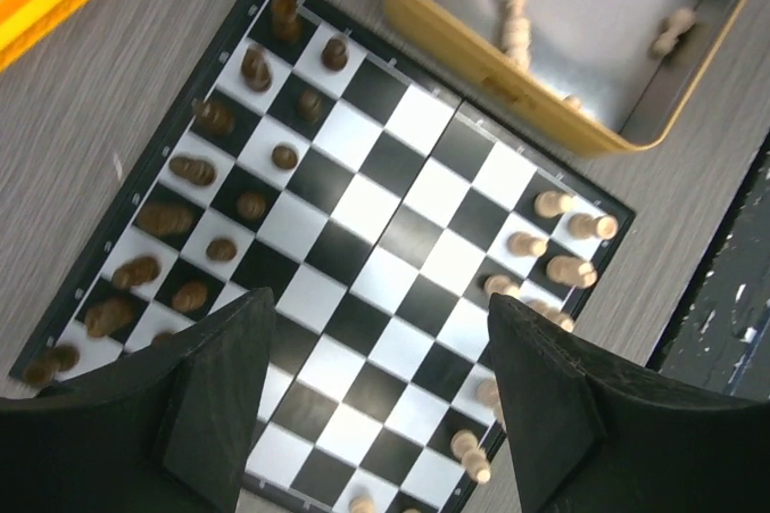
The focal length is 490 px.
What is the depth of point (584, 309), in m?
0.345
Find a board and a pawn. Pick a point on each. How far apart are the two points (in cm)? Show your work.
Board: at (399, 205), depth ≈ 30.4 cm
Pawn: at (553, 203), depth ≈ 29.8 cm
Offset across the image ≈ 9.3 cm
Depth offset = 30.4 - 29.8 = 0.6 cm
Total distance = sqrt(offset across the image^2 + depth offset^2) = sqrt(9.3^2 + 0.6^2) = 9.3 cm
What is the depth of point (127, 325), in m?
0.283
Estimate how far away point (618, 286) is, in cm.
34.8
